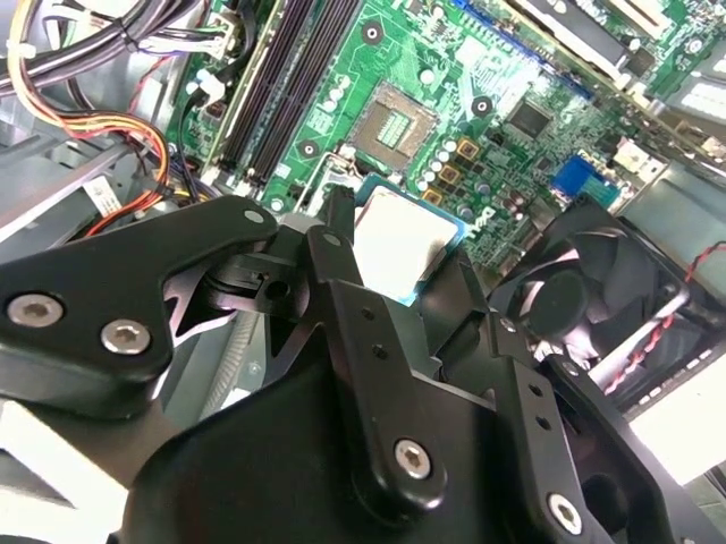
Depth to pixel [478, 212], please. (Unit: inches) About 12 inches from the camera.
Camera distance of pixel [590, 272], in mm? About 218 millimeters from the camera.
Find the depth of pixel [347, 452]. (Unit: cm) 7 centimeters from the camera.
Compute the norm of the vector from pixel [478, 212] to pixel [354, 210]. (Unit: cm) Approximately 18 centimeters.
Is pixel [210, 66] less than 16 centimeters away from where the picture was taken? No.
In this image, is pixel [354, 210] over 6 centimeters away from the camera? Yes.
